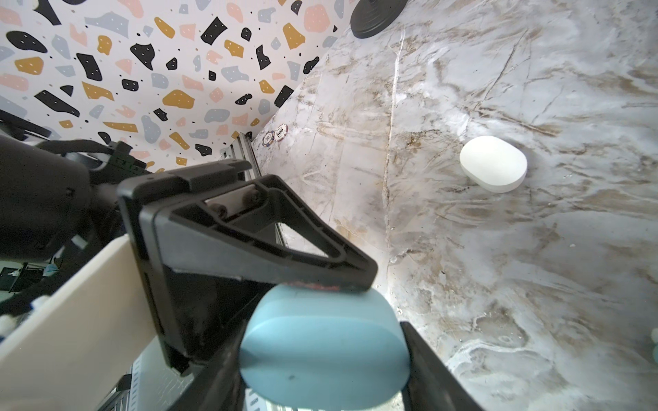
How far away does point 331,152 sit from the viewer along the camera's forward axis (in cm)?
39.6

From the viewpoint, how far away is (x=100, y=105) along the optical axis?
476mm

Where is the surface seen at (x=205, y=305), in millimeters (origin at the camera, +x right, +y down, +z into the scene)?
(-57, 46, 111)

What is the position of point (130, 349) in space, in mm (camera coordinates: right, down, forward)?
(-83, 58, 98)

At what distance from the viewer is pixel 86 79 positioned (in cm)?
44.3

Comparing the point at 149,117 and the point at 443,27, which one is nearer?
the point at 443,27

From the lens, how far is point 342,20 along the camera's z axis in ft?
1.784

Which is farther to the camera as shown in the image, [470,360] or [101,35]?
[101,35]

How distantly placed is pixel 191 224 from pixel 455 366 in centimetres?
24.7

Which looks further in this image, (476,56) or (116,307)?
(476,56)

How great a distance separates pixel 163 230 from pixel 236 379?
2.22 inches

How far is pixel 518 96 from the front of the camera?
0.825 feet

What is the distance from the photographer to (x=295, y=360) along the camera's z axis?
0.075 m

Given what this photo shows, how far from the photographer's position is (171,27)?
1.459ft

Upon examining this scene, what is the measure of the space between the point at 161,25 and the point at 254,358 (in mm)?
588

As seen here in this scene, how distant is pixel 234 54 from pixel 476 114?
49.5 centimetres

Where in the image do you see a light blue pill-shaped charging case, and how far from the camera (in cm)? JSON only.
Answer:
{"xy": [320, 341], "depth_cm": 7.3}

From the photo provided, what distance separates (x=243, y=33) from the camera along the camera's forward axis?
1.614 feet
